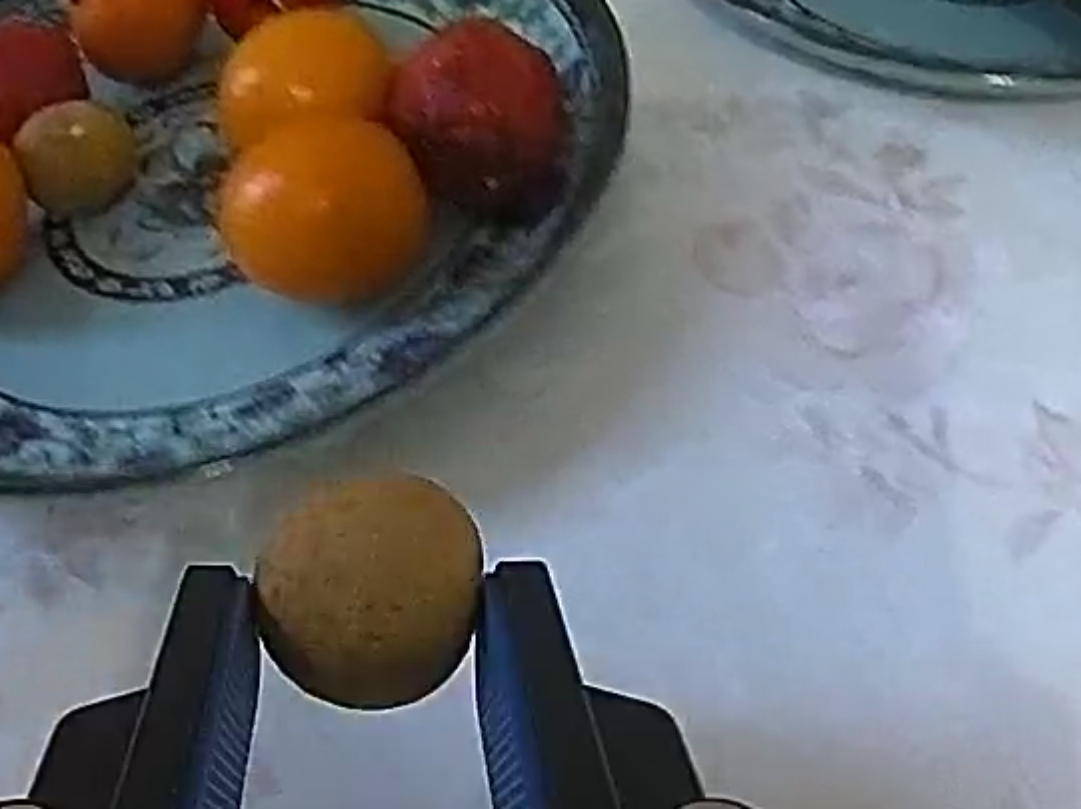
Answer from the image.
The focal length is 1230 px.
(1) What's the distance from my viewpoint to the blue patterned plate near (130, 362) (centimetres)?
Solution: 21.6
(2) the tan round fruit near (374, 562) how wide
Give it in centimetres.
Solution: 2.1
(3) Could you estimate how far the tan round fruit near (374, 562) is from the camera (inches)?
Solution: 4.5
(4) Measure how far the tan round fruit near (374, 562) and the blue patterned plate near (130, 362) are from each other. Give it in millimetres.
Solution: 111
